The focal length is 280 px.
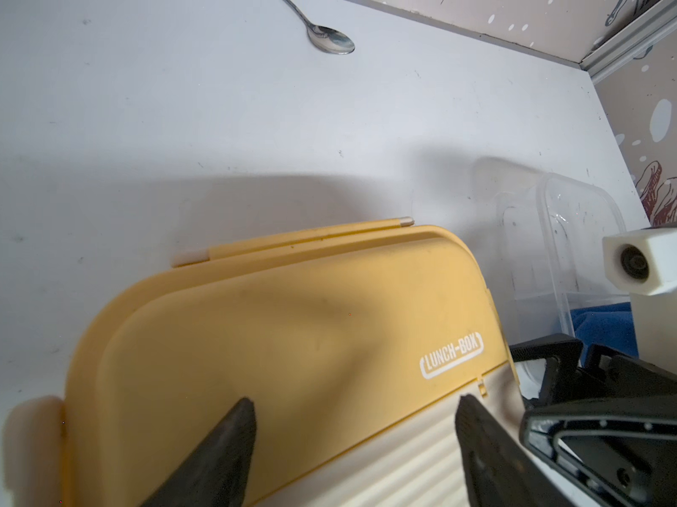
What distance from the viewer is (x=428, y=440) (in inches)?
4.82

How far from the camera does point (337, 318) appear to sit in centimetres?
12.1

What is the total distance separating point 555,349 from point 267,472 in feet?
0.64

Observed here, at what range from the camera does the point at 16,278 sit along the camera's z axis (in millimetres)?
156

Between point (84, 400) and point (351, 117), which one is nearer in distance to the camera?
point (84, 400)

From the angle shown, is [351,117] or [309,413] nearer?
[309,413]

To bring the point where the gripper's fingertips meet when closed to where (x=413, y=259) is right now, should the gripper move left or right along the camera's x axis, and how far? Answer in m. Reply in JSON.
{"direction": "right", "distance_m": 0.033}

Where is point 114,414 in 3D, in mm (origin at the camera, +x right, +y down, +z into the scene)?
(-66, 45, 89)

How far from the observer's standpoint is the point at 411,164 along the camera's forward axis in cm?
27.8

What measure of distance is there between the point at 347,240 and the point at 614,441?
0.493ft

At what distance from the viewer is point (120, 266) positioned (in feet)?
0.57

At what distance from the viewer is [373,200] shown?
25.1cm

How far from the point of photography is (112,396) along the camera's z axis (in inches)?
3.52

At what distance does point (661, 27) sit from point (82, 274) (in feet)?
2.75

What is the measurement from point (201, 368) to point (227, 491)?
0.04m

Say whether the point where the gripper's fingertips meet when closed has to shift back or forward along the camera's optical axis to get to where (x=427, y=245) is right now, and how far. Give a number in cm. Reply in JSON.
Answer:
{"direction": "forward", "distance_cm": 5.2}

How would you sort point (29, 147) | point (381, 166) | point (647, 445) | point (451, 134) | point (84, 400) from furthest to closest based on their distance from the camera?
point (451, 134) → point (381, 166) → point (29, 147) → point (647, 445) → point (84, 400)

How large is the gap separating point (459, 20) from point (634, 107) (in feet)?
1.31

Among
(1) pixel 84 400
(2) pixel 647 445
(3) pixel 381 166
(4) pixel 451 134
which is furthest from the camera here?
(4) pixel 451 134

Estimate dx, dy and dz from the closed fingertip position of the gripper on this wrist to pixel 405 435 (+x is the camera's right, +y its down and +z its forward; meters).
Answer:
(0.023, 0.023, 0.023)

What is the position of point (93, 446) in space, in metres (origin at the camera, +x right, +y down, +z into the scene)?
(-0.070, 0.052, 0.087)

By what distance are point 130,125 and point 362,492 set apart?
23.5 centimetres

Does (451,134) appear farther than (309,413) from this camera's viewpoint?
Yes

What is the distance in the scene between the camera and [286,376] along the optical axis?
108 millimetres

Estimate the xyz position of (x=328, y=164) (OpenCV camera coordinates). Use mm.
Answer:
(-8, -72, 242)

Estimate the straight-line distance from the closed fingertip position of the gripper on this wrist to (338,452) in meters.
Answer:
0.03

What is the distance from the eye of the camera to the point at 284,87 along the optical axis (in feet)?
0.80
